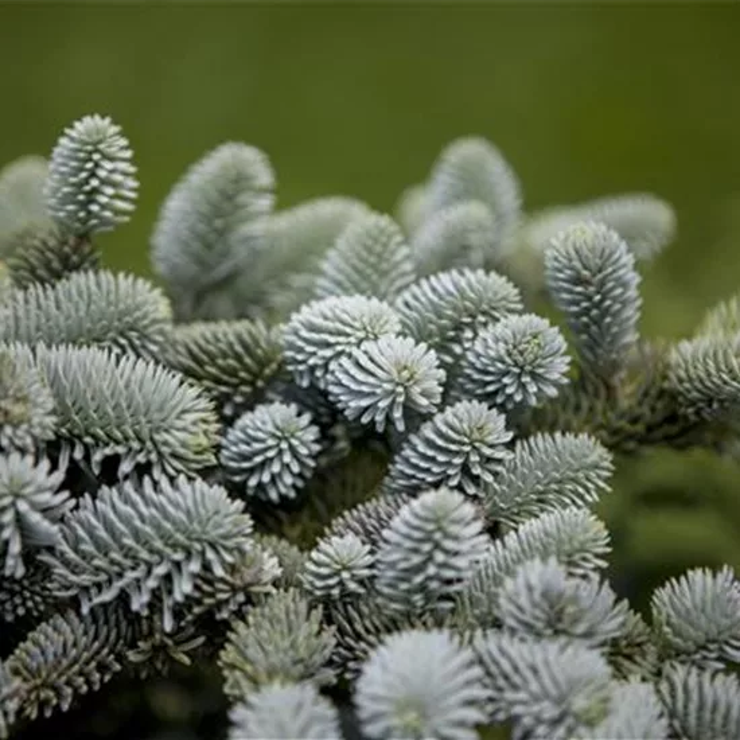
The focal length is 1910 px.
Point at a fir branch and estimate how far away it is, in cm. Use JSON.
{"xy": [148, 545], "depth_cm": 47.3}
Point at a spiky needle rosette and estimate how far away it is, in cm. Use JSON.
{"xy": [596, 293], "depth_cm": 55.1}
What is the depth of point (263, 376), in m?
0.554
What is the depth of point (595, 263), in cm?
54.4
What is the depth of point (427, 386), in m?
0.507
